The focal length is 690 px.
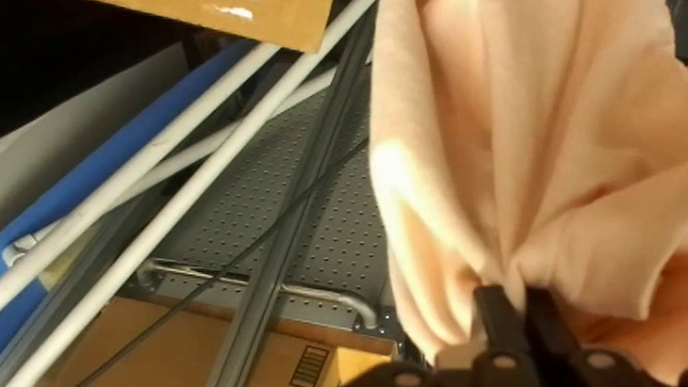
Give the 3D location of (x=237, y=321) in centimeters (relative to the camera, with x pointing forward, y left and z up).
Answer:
(109.5, 16.8, -20.3)

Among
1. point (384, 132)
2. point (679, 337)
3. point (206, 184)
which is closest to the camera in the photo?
point (679, 337)

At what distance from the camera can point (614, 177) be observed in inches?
6.60

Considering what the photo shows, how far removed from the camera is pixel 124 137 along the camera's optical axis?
1523 millimetres

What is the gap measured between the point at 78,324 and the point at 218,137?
0.447 metres

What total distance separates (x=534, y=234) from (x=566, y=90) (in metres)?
0.040

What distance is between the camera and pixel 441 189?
16.3cm

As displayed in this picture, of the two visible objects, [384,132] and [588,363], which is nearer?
[588,363]

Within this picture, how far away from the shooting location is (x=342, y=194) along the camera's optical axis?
4.588 ft

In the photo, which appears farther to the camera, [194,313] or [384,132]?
[194,313]

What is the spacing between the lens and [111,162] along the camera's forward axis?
4.838 feet

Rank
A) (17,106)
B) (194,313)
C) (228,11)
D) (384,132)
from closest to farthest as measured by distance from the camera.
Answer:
(384,132) < (228,11) < (17,106) < (194,313)

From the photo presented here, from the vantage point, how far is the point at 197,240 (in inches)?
51.69

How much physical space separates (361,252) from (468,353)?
1129 mm

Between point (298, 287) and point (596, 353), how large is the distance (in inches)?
42.29

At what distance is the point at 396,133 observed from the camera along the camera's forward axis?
0.549 feet

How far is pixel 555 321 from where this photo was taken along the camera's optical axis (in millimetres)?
144

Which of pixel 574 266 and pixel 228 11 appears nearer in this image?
pixel 574 266

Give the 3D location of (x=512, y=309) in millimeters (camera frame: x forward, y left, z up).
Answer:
(153, -38, -26)

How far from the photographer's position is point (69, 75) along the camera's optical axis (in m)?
1.033

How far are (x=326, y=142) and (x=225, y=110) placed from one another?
22.3 cm

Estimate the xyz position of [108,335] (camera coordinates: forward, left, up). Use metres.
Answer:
(1.179, 0.394, -0.241)

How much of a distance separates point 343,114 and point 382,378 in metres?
1.308
